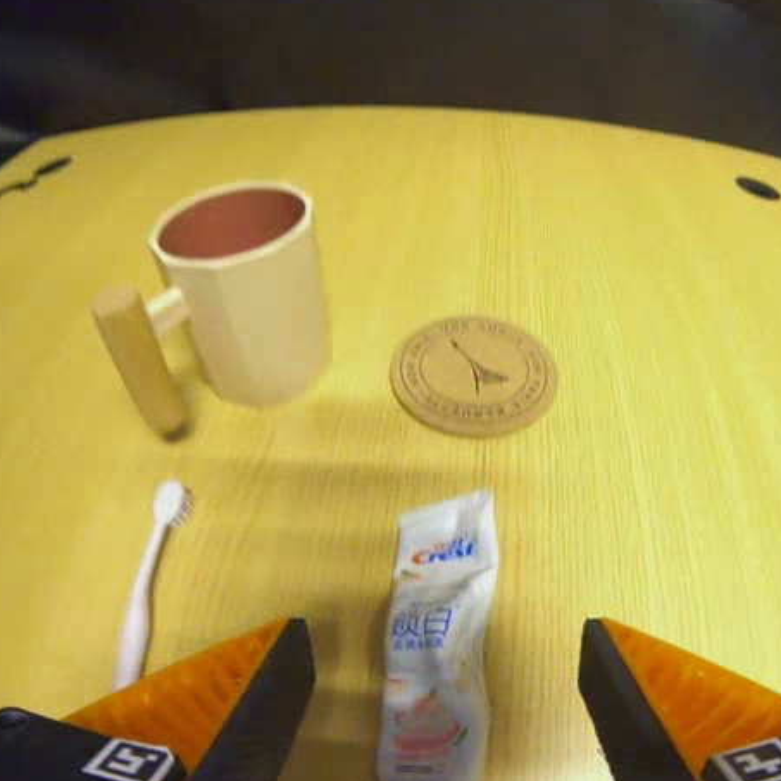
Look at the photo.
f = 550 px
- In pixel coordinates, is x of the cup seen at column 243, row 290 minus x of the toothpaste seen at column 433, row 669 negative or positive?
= negative
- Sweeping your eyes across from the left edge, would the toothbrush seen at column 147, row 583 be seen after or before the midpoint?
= before
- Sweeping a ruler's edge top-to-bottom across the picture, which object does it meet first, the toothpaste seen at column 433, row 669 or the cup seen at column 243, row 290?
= the cup
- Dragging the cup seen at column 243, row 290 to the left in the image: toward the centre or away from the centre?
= away from the centre
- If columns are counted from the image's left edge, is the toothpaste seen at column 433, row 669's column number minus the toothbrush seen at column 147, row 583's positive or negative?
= positive
